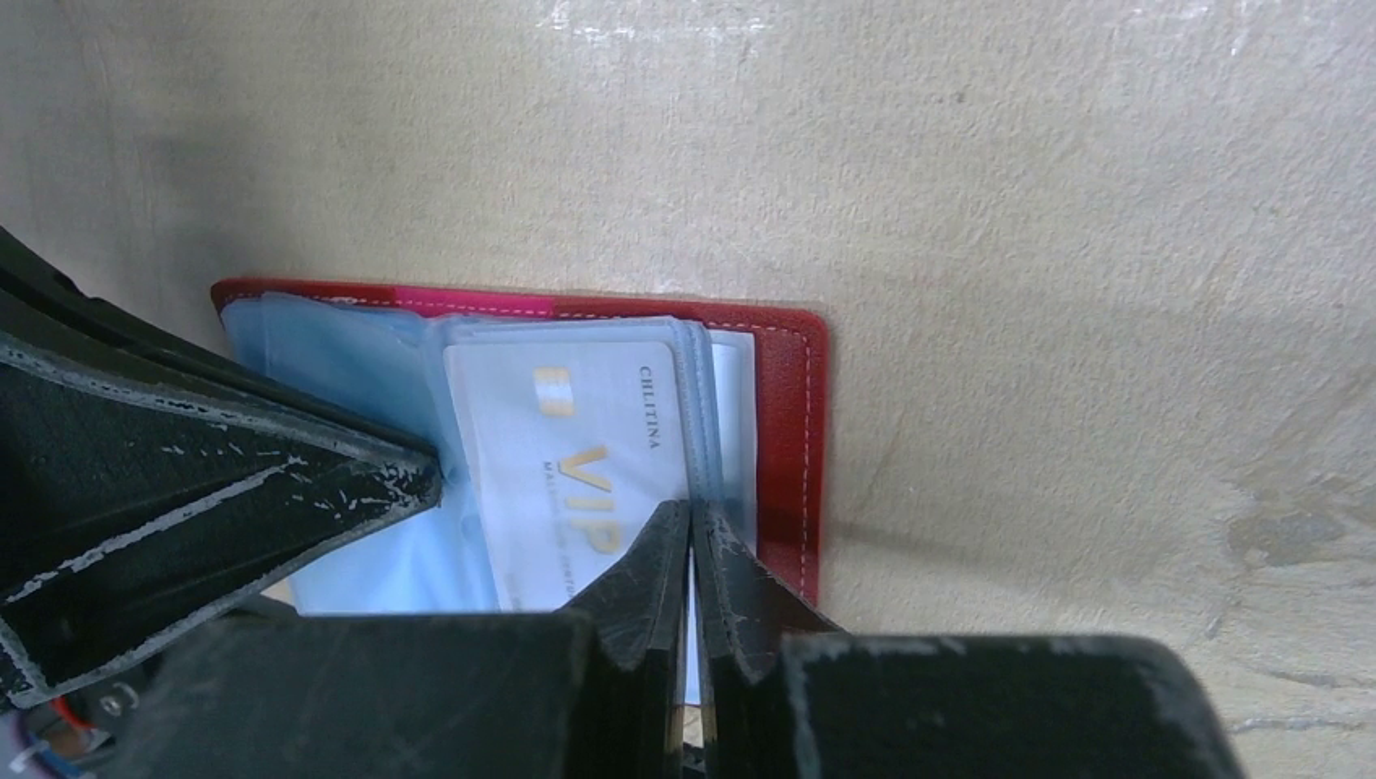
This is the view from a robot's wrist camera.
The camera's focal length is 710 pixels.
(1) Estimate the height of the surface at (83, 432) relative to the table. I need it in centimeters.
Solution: 6.2
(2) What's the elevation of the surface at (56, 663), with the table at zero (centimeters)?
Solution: 7.8
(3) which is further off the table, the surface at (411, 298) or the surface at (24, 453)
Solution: surface at (24, 453)
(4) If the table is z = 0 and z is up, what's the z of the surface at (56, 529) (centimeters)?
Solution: 6.9
